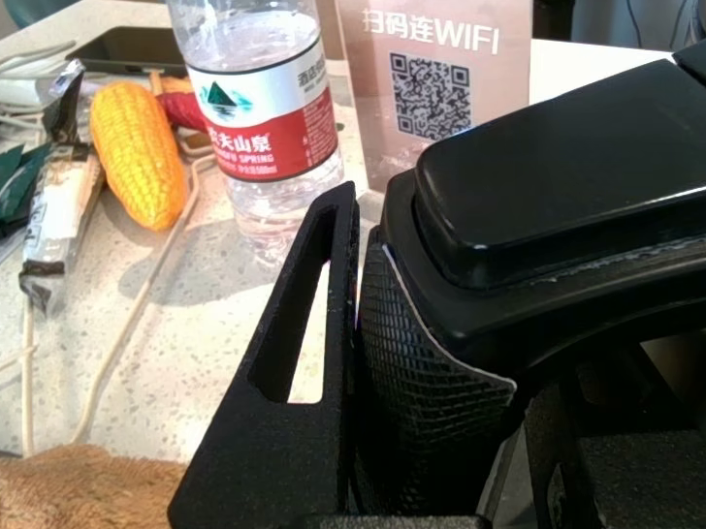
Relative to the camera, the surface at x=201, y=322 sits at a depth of 32.3 cm.
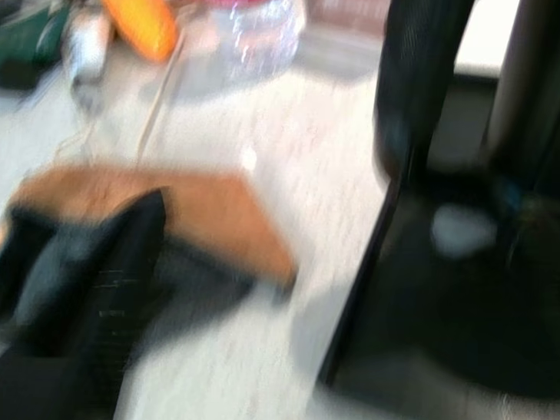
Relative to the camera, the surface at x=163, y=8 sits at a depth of 44.1 cm.
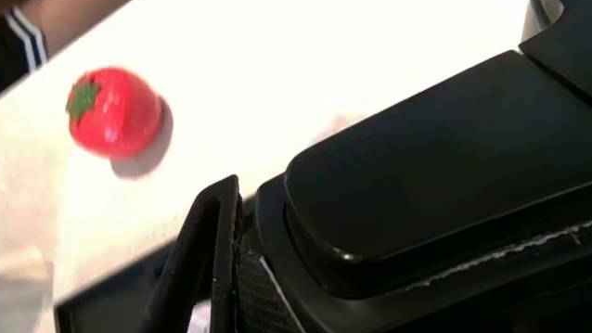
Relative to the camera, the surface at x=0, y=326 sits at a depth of 57.1 cm.
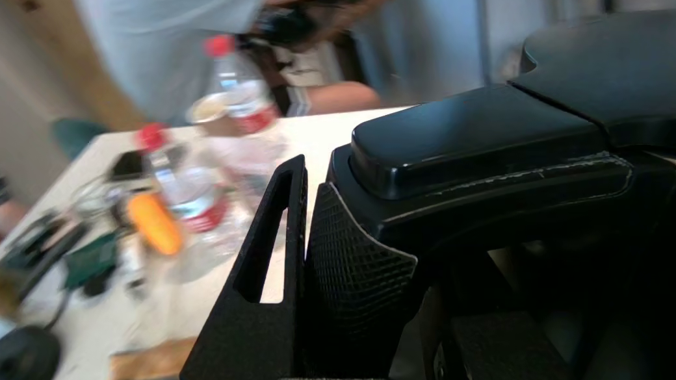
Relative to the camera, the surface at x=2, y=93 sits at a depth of 177.3 cm.
